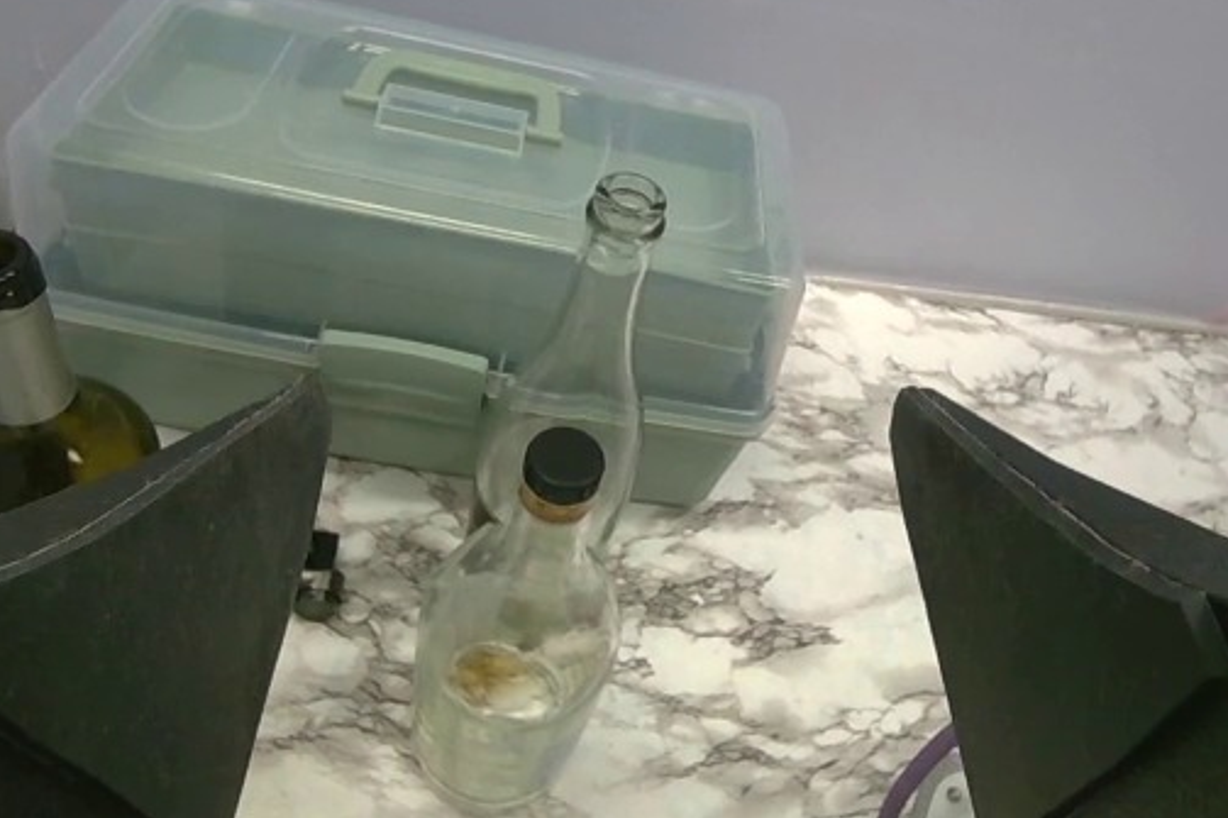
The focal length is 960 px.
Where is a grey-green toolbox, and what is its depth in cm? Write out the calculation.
Pixel: (272, 189)
Opposite edges: (10, 165), (790, 325)
Span in pixels = √((790 - 10)² + (325 - 165)²) = 796 px
Actual span ≈ 40.7 cm
Depth = focal length · actual span / span in pixels = 960 · 40.7 / 796 = 49.1 cm
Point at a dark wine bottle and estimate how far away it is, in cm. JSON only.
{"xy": [45, 428], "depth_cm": 33.7}
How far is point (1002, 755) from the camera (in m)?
0.105
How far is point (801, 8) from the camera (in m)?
0.673
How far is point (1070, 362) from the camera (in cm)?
83.6
